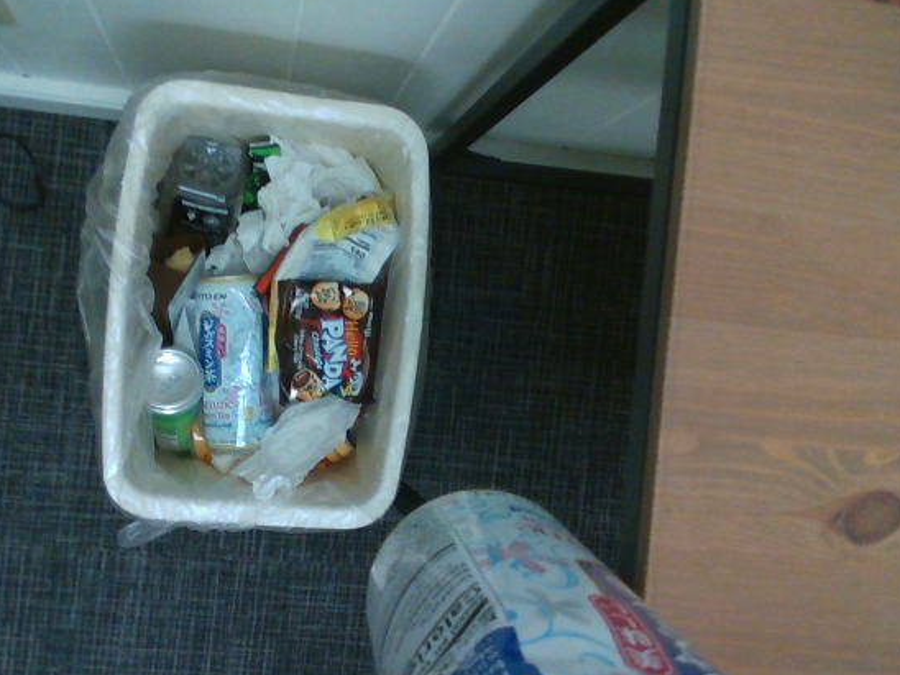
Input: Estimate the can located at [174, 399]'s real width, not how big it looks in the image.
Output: Approximately 4 centimeters.
